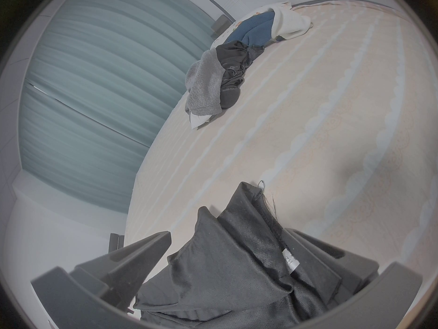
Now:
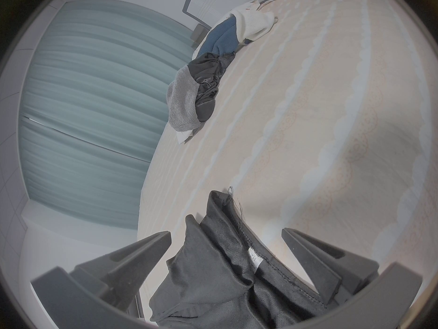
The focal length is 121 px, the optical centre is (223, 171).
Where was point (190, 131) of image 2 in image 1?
[208, 116]
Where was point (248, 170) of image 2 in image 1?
[285, 164]
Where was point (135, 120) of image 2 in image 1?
[140, 101]
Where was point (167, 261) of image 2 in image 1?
[168, 257]
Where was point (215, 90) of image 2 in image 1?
[241, 79]
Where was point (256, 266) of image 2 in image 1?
[291, 269]
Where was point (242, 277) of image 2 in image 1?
[280, 281]
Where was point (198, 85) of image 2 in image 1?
[224, 70]
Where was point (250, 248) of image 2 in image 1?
[286, 250]
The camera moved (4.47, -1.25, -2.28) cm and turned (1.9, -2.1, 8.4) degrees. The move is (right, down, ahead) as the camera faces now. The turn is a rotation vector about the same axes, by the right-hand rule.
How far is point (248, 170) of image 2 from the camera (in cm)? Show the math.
Match in image 1: (285, 164)
Lens distortion: too large to triangulate
Depth by eye ≈ 15.3 cm
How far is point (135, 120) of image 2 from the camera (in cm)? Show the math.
Match in image 1: (140, 101)
Lens distortion: too large to triangulate
Depth by eye ≈ 119.9 cm
